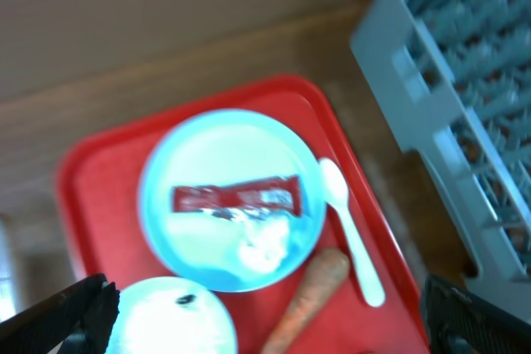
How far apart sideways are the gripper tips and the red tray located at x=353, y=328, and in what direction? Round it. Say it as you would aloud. Right: nine centimetres.
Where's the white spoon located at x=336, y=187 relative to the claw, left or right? Right.
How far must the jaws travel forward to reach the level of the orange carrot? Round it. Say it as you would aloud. Sixteen centimetres.
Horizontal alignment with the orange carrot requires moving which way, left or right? Right.
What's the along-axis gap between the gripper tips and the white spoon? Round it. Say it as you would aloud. Twenty-three centimetres.
